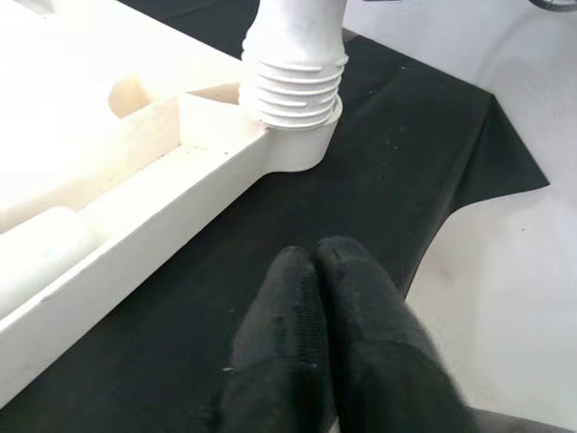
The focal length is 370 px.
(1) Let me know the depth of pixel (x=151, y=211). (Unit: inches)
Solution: 5.7 inches
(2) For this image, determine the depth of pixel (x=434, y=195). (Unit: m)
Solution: 0.255 meters
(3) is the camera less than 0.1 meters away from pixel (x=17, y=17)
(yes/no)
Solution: No
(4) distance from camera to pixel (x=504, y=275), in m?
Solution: 0.476 meters
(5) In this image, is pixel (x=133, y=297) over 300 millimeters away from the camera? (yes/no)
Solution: No
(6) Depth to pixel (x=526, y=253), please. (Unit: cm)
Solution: 43.8 centimeters
